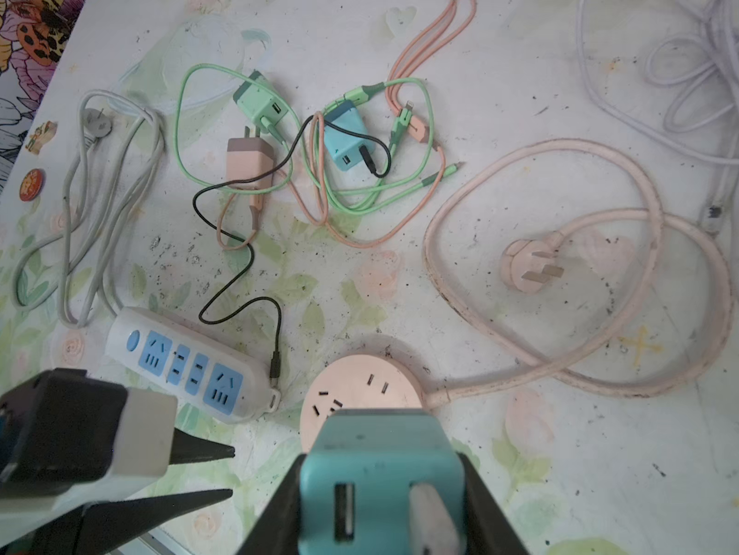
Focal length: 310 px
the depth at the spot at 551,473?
Maybe 8.1in.
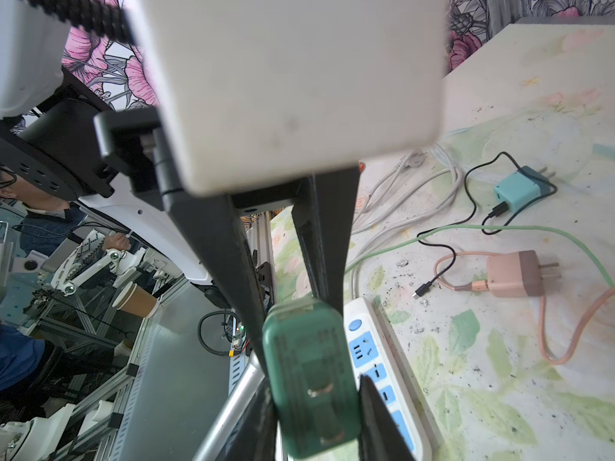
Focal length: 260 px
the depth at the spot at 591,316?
Maybe 8.9in.
